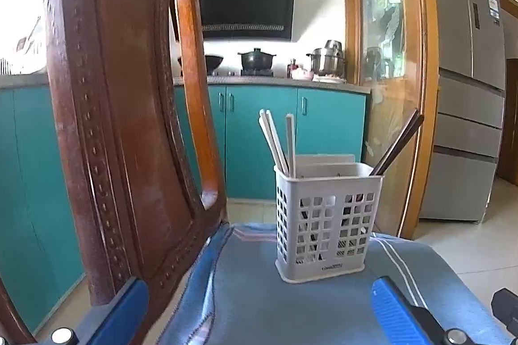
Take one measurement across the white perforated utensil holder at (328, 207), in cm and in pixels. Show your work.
True span ~ 16.9 cm
Edges: (329, 163), (329, 276)
Span in pixels = 276 - 163 = 113 px
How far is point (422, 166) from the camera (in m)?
1.172
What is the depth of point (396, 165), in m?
1.156
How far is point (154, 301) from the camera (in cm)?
22.7
